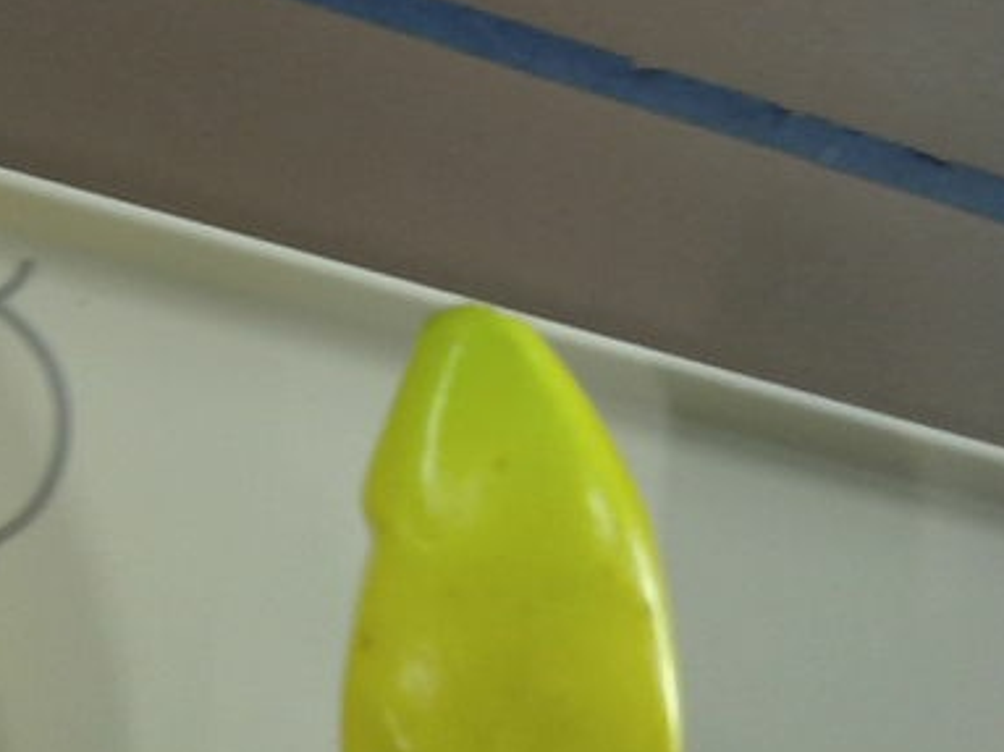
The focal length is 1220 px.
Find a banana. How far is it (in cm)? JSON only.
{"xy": [507, 698], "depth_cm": 11.6}
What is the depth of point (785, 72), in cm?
24.5
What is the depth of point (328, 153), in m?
0.22
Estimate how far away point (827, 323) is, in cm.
23.4
